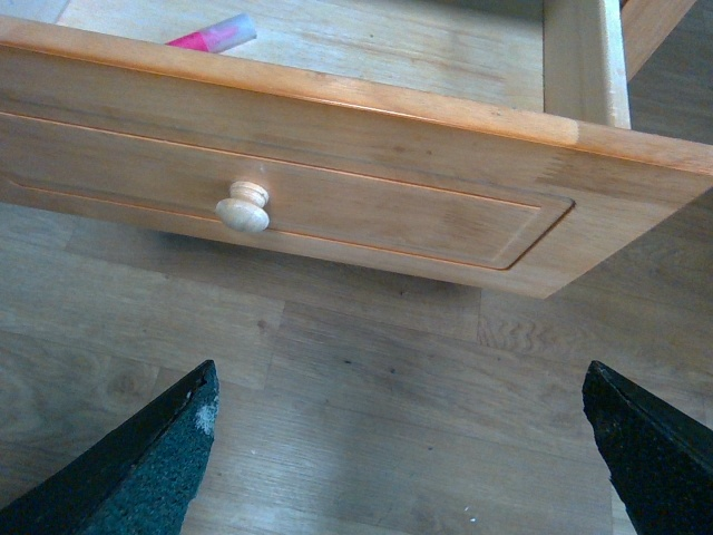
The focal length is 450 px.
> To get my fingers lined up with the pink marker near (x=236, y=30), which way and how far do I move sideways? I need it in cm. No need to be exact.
left: 9 cm
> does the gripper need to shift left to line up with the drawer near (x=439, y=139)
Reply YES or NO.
NO
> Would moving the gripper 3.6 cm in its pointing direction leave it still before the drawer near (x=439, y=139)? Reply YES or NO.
YES
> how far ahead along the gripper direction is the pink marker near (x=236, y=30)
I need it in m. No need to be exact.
0.26 m
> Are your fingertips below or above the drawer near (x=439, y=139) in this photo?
below
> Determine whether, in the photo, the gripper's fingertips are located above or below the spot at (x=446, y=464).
above
